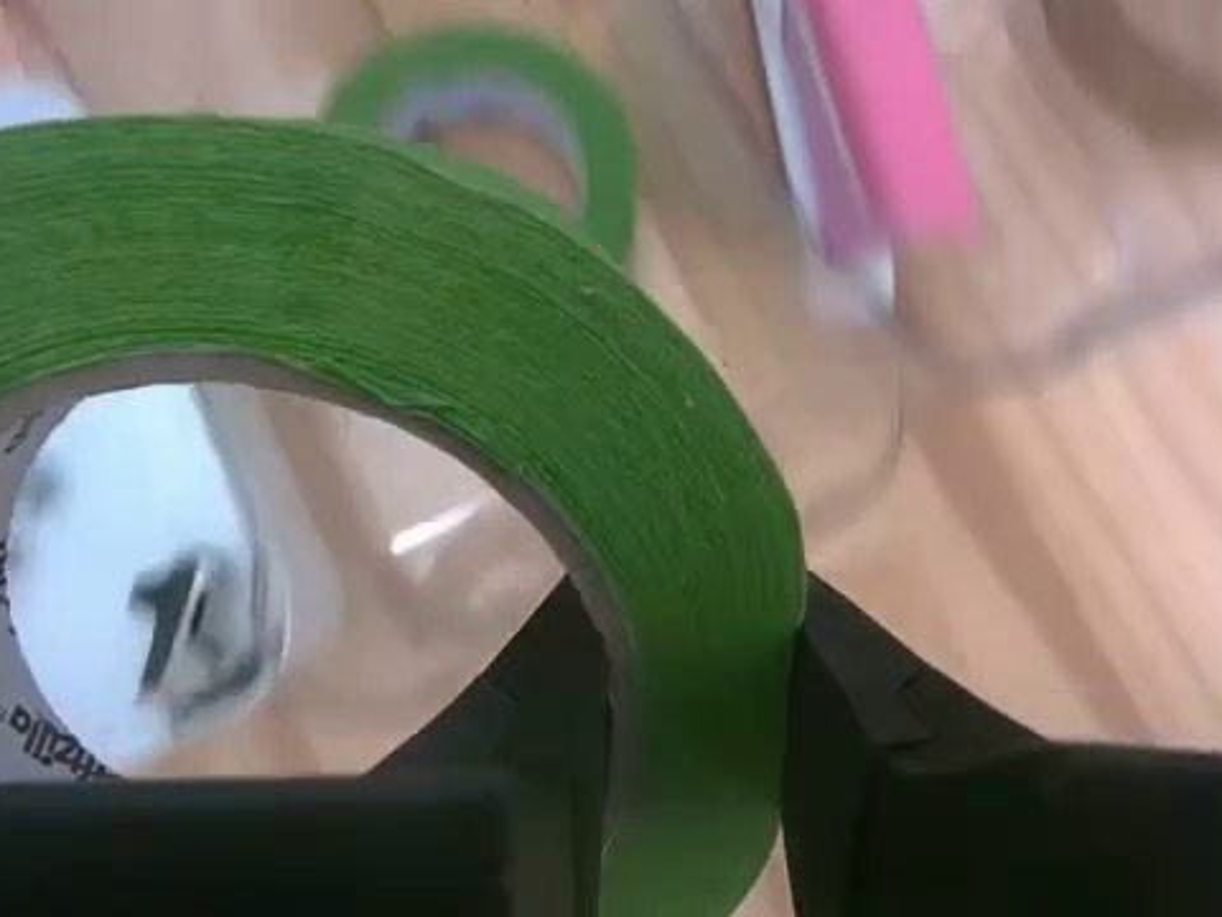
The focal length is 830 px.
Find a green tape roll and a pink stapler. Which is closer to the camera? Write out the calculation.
Green tape roll: at (474, 72), depth ≈ 30.5 cm
Pink stapler: at (882, 187), depth ≈ 25.5 cm
Depths: 25.5 < 30.5
Closer: pink stapler
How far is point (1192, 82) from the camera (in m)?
0.315
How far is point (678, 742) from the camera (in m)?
0.085
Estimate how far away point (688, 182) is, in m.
0.324
